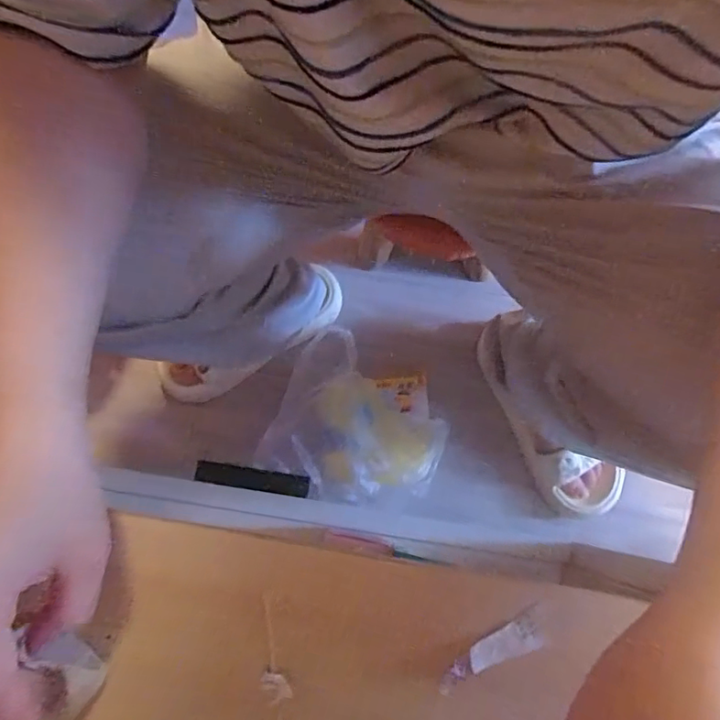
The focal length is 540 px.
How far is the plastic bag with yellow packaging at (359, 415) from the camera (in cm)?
71.9
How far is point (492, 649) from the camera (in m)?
0.259
